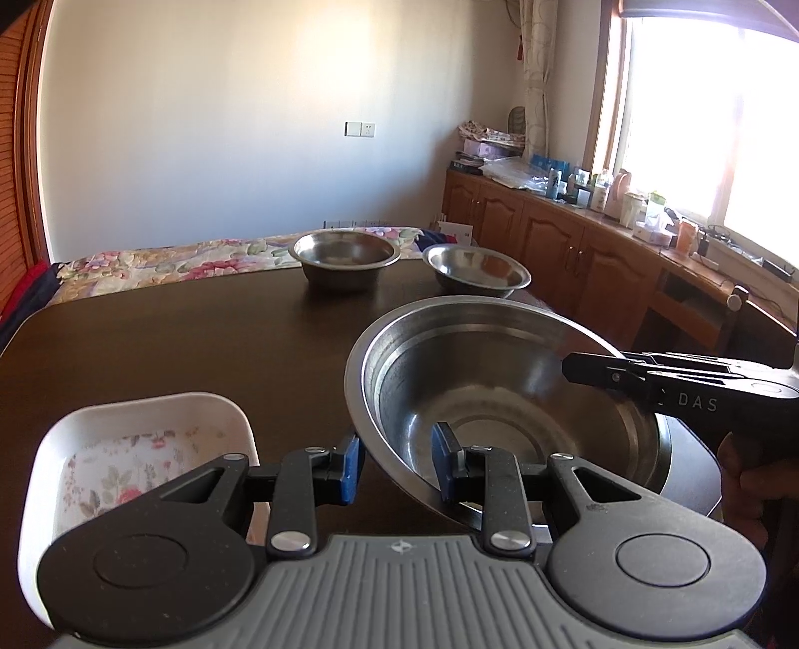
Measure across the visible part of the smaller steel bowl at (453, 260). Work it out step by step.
Physical size ≈ 12.4 cm
Edge pixels: (432, 267), (530, 274)
Apparent size = √((530 - 432)² + (274 - 267)²) = 98 px
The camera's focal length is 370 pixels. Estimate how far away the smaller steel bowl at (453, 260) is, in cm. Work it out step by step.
Depth = focal length × physical size / apparent size = 370 × 12.4 / 98 = 46.8 cm
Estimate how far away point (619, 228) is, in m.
1.241
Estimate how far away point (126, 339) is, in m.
0.294
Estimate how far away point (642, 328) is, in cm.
114.9
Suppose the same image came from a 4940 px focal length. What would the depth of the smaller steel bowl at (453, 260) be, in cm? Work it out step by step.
Depth = focal length × physical size / apparent size = 4940 × 12.4 / 98 = 625.1 cm
